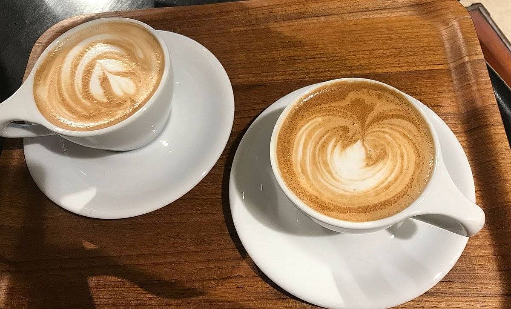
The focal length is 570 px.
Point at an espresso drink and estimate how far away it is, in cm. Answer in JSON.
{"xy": [355, 151], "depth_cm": 33.6}
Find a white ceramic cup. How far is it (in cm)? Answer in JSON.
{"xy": [423, 207], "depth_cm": 30.5}
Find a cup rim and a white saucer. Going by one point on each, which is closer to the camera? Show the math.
Cup rim: pixel (335, 221), depth ≈ 30.8 cm
White saucer: pixel (149, 161), depth ≈ 39.9 cm
Comparison: 30.8 < 39.9
Closer to the camera: cup rim
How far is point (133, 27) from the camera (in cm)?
40.4
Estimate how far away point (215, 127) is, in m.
0.39
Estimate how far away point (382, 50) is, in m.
0.43
